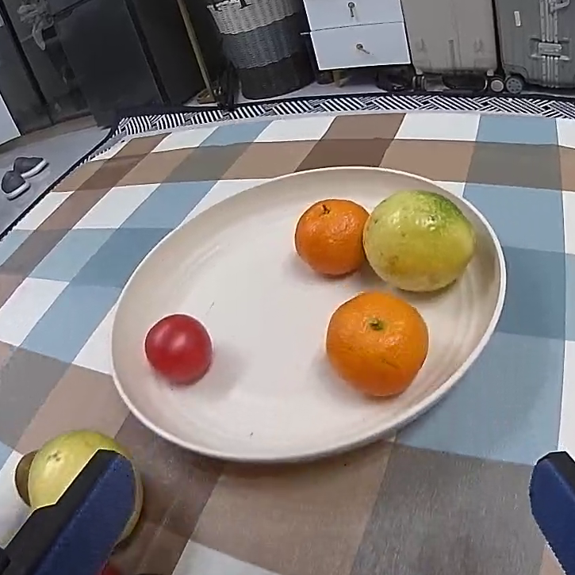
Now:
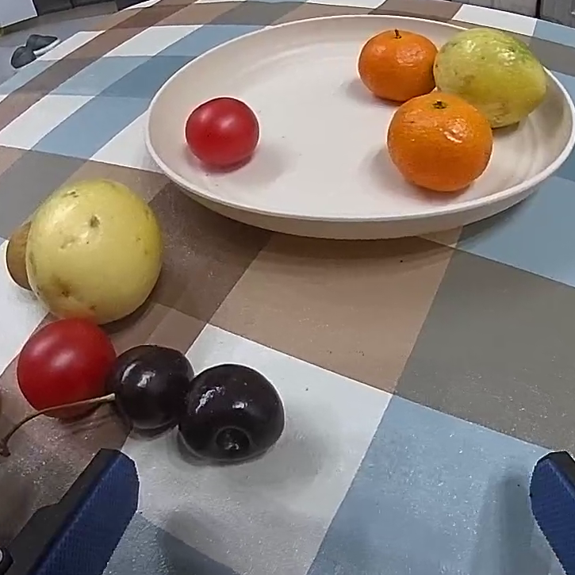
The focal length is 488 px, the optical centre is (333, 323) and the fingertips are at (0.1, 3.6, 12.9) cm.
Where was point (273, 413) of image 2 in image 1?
out of view
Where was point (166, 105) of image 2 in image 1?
[127, 315]
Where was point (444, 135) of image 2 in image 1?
[375, 350]
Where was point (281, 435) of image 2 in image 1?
out of view
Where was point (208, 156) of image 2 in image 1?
[169, 375]
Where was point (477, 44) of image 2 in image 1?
[397, 220]
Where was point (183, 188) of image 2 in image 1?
[146, 425]
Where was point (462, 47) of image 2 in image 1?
[384, 224]
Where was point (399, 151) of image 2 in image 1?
[337, 362]
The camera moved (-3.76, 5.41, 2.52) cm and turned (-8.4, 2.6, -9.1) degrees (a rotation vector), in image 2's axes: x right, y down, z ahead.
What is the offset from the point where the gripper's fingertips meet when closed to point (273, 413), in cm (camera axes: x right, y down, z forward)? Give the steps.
Match in image 1: out of view, so can't triangulate
Estimated depth ≈ 13.4 cm
Right of the camera = (x - centre x) × depth / focal length = (273 - 333) × 13.4 / 488 = -1.6 cm
Down from the camera = (y - centre y) × depth / focal length = (413 - 323) × 13.4 / 488 = 2.5 cm
From the fingertips = (right, down, depth) - fingertips = (-1.6, 2.5, 13.4) - (0.1, 3.6, 12.9) = (-1.7, -1.1, 0.5) cm
Would the fingertips close on that exact spot? maybe
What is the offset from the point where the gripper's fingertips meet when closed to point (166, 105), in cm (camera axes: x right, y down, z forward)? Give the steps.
Match in image 1: (127, 315)
Lens distortion: too large to triangulate
Estimated depth ≈ 23.0 cm
Right of the camera ≈ -8.9 cm
Down from the camera ≈ -11.6 cm
From the fingertips = (right, down, depth) - fingertips = (-8.9, -11.6, 23.0) - (0.1, 3.6, 12.9) = (-9.0, -15.2, 10.1) cm
Would the fingertips close on that exact spot? no
